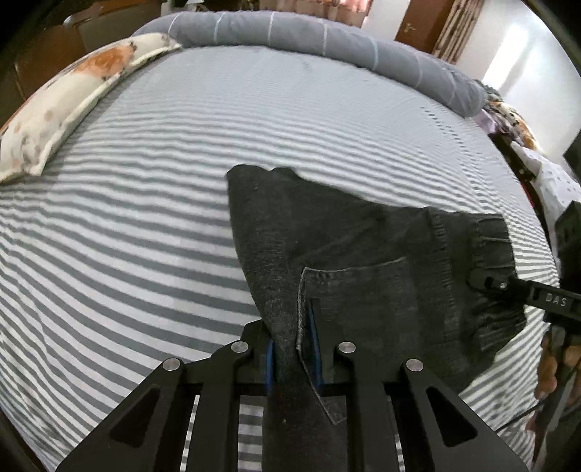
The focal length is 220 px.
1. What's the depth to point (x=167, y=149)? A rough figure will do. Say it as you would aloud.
two hundred thirty-five millimetres
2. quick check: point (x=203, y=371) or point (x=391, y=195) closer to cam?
point (x=203, y=371)
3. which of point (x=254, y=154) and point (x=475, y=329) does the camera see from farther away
point (x=254, y=154)
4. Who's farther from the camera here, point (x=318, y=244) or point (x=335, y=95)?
point (x=335, y=95)
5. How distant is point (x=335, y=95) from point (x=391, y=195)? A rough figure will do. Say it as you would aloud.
two hundred ninety millimetres
